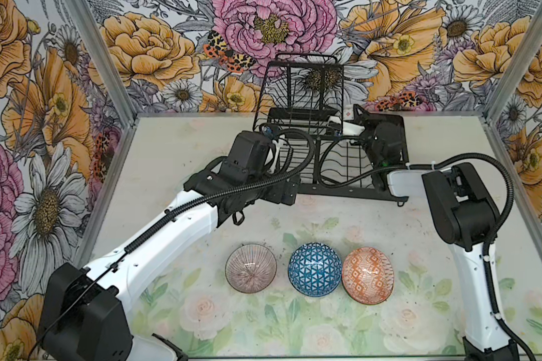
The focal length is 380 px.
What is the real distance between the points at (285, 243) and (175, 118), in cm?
60.0
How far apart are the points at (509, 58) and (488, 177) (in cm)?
35.8
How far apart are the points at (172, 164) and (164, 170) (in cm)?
2.8
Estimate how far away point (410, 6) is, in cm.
100.1
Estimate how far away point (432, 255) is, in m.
0.934
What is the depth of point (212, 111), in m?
1.275
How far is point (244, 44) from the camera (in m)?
1.077
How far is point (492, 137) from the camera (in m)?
1.239
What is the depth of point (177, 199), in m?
0.550
